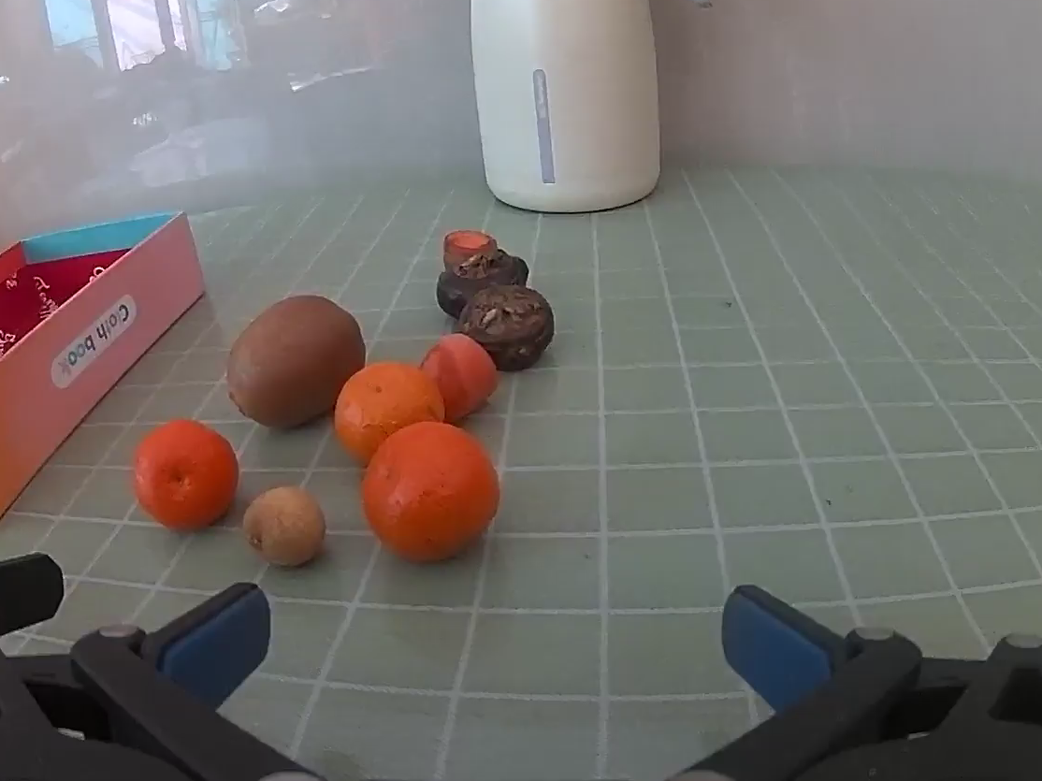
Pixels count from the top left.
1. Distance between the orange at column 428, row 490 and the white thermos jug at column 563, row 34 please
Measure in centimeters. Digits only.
33.0
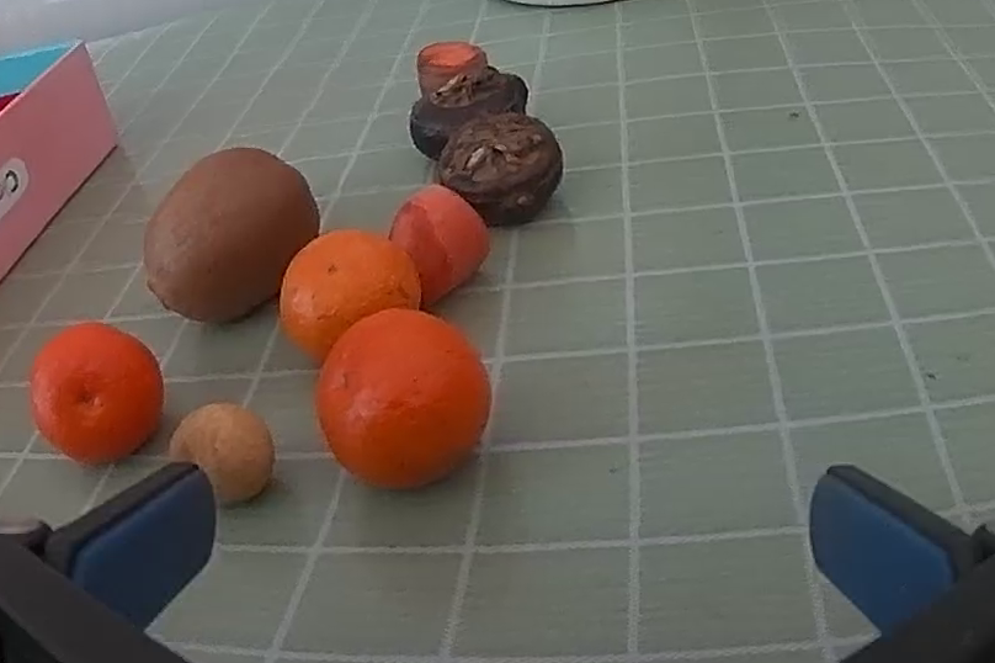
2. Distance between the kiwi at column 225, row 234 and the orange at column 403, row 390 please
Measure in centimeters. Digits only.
9.9
